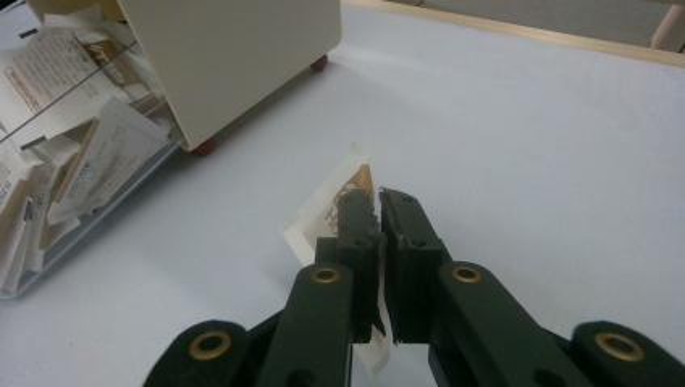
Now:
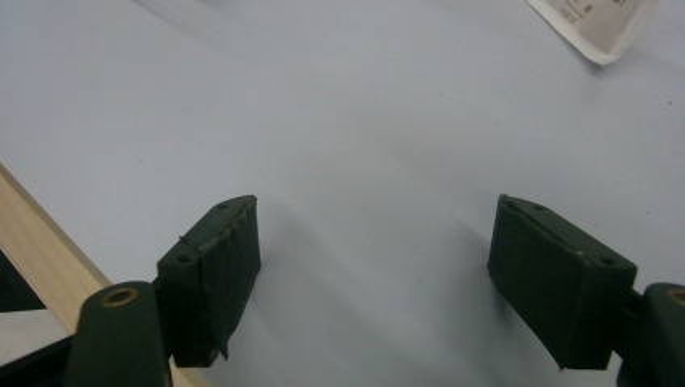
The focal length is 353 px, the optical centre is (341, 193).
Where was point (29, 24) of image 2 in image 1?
out of view
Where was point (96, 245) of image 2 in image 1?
out of view
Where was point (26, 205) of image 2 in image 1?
out of view
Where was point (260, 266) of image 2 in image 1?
out of view
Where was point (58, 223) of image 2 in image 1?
out of view
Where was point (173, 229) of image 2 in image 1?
out of view
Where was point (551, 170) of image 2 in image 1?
out of view
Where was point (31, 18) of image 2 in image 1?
out of view
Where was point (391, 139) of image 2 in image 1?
out of view
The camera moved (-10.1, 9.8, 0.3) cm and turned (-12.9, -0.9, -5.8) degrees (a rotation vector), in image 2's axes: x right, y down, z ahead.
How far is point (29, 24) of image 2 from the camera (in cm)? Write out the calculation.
Match in image 1: out of view, so can't triangulate
Depth by eye ≈ 16.0 cm
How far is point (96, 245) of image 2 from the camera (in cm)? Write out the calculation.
Match in image 1: out of view, so can't triangulate
Depth by eye ≈ 11.2 cm
